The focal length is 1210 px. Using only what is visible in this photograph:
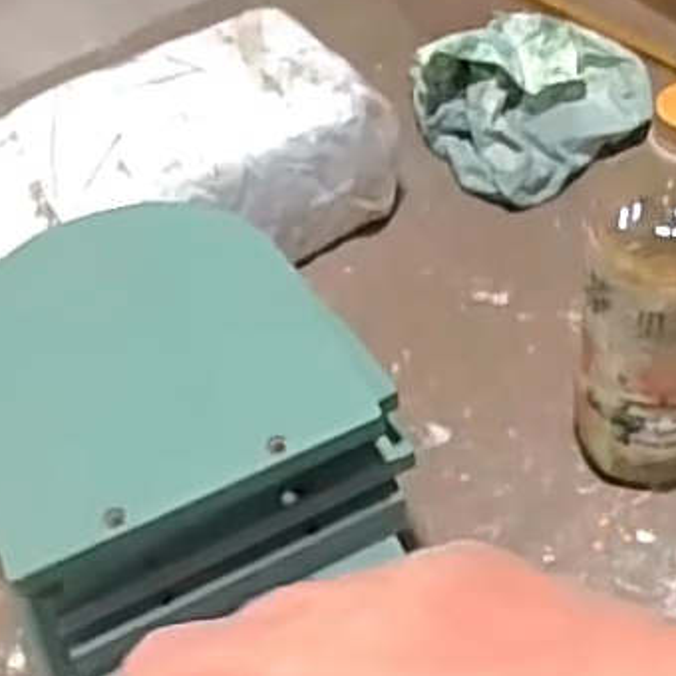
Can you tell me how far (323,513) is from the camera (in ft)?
1.620

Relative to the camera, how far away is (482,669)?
19.8 cm

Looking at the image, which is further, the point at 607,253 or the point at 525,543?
the point at 525,543

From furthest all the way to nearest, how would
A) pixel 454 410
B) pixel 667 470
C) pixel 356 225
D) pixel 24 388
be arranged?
pixel 356 225 > pixel 454 410 > pixel 667 470 > pixel 24 388

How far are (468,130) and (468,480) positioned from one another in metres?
0.245

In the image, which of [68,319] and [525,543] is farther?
[525,543]

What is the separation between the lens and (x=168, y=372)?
0.478 metres

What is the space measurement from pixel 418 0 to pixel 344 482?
18.67 inches

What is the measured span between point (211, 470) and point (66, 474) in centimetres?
5.4

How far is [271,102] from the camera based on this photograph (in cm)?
65.1

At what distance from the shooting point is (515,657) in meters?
0.201

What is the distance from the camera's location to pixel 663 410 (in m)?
0.531

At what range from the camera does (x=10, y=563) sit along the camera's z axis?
43.6 cm

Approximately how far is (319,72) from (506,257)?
5.85 inches

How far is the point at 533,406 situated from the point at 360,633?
42.8 centimetres

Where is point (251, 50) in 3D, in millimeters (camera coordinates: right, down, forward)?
(-48, -160, 680)

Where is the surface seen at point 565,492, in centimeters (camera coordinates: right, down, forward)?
(11.1, 7.5, 58.4)

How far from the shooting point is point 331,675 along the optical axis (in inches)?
7.90

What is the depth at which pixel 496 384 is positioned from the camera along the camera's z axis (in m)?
0.636

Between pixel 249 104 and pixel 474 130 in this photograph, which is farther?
pixel 474 130

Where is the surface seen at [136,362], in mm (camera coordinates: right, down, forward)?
(-79, 10, 482)

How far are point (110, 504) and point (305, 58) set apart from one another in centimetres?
32.0

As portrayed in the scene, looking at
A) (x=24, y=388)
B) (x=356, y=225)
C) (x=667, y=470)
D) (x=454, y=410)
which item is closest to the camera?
(x=24, y=388)
